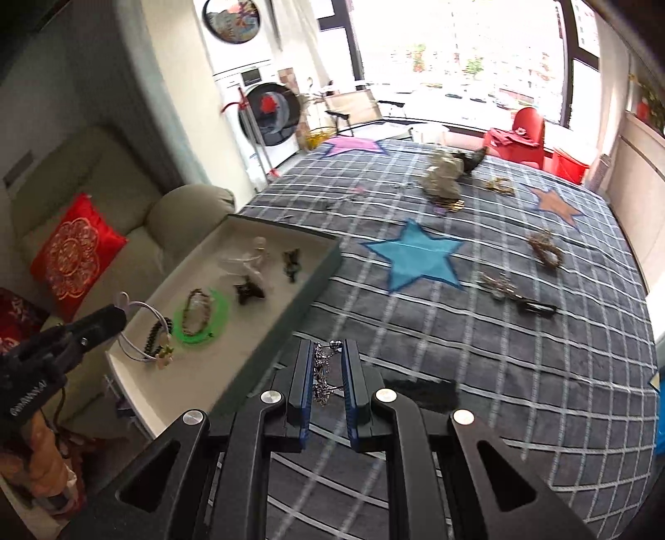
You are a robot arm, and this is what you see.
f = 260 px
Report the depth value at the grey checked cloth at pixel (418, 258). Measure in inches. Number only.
11.7
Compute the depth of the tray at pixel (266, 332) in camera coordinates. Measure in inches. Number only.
8.9
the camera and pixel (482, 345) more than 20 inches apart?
No.
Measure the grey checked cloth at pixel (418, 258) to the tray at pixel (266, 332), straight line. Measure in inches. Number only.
7.7
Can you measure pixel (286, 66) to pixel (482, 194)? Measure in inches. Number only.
80.0
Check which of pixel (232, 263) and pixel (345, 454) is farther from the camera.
pixel (232, 263)
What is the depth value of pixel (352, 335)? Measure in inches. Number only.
9.8
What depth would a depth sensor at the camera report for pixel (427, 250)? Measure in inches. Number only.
11.9
